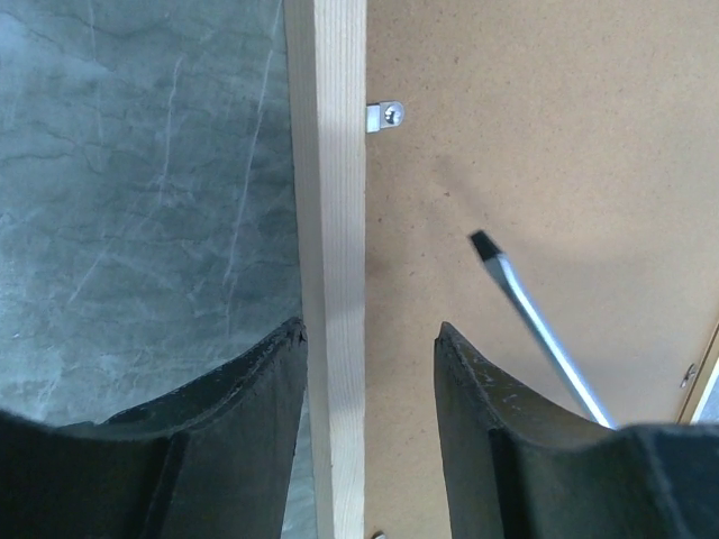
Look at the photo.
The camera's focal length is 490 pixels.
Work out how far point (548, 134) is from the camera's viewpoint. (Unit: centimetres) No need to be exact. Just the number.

18

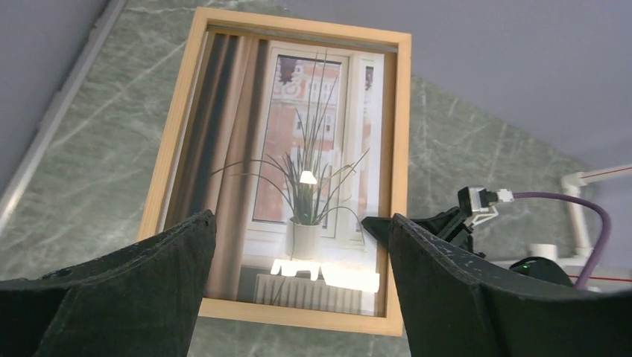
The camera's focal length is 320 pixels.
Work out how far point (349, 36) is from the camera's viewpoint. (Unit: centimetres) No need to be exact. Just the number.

50

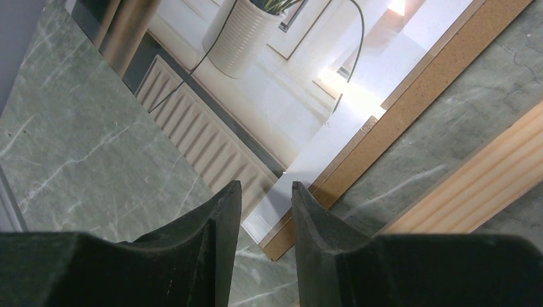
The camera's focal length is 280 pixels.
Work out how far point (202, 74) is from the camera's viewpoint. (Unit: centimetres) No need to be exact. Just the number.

19

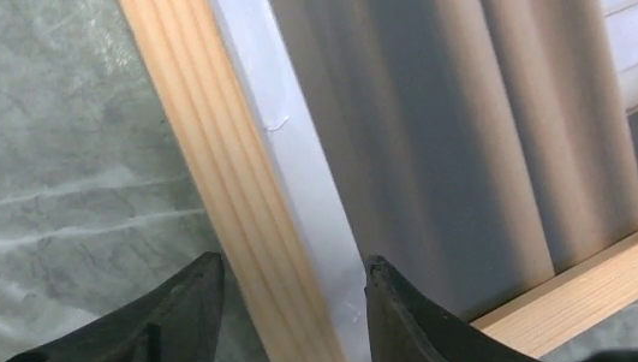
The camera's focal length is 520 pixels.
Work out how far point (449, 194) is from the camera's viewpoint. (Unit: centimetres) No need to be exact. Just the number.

17

